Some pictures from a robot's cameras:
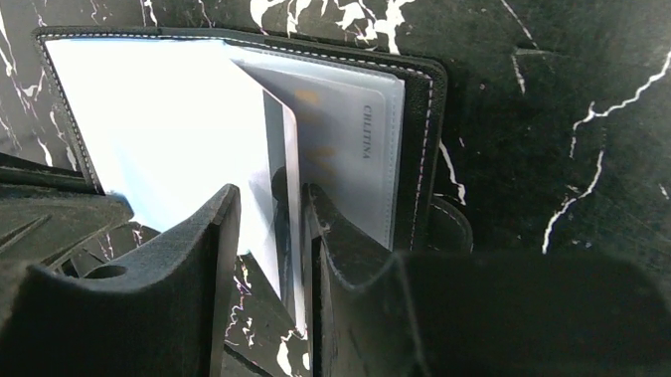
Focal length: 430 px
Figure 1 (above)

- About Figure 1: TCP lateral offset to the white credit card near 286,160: right by 0.6 cm
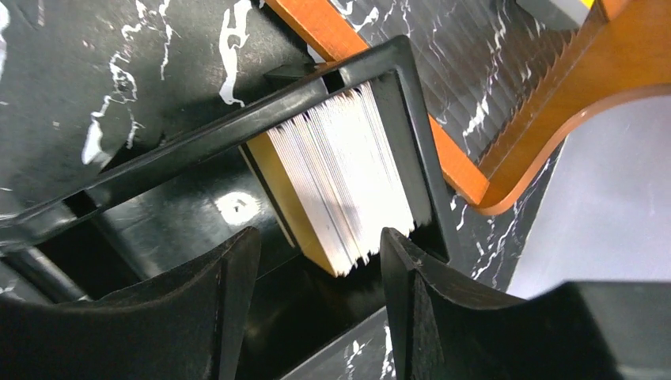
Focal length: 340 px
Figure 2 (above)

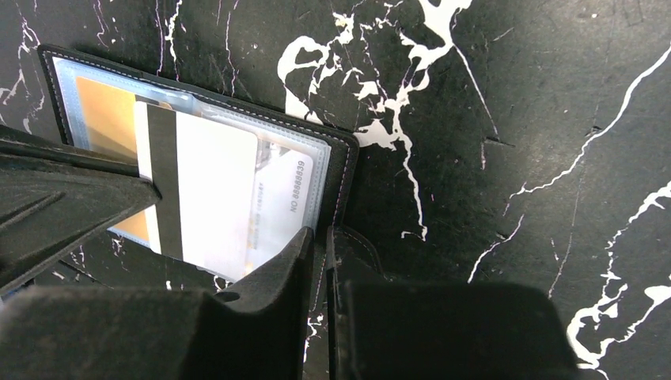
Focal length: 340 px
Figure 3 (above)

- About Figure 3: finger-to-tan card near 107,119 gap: 11.3 cm
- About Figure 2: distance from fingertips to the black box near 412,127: 6.1 cm
